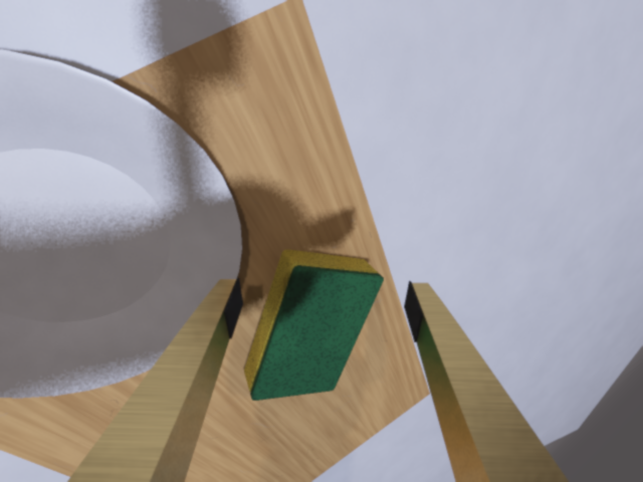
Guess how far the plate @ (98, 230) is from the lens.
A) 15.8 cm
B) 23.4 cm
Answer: A
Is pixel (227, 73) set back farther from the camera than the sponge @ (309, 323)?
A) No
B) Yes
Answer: A
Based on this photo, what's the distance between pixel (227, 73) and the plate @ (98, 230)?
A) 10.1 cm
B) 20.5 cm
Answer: A
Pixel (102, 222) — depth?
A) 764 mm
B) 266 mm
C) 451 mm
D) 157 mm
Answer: D
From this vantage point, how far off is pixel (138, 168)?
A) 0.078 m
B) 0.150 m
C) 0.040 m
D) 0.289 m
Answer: B
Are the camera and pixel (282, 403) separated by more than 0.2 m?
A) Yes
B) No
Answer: A
